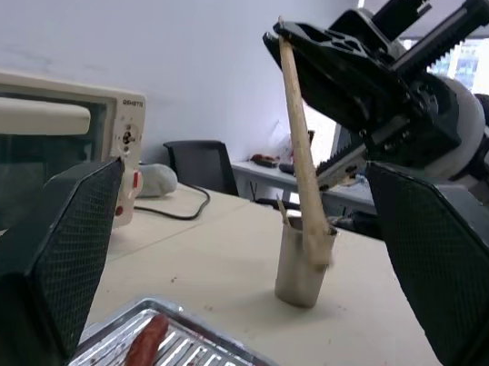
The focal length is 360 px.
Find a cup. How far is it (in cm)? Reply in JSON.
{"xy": [298, 281], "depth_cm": 39.6}
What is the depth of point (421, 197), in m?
0.076
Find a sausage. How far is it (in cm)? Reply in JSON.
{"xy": [143, 351], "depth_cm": 27.2}
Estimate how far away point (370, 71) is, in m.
0.172
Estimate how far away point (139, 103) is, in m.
0.472
